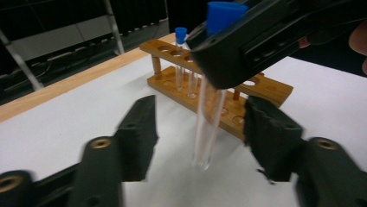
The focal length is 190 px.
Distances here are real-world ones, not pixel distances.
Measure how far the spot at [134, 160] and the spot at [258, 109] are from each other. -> Around 6 cm
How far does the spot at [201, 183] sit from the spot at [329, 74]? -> Around 34 cm
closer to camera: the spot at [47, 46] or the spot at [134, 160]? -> The spot at [134, 160]
